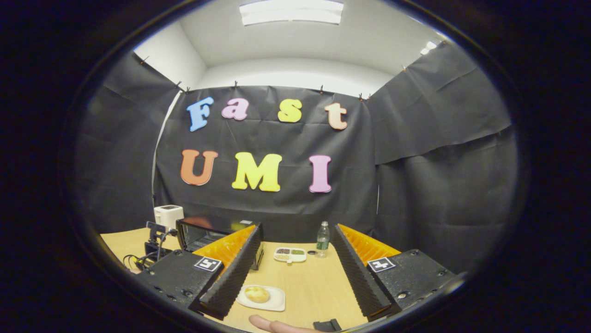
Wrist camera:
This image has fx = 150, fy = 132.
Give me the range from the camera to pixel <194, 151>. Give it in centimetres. 96.8 centimetres
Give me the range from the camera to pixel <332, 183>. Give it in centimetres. 103.7 centimetres
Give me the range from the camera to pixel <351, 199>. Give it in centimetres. 98.0 centimetres
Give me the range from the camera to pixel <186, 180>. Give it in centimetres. 89.8 centimetres
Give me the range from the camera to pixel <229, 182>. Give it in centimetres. 98.6 centimetres
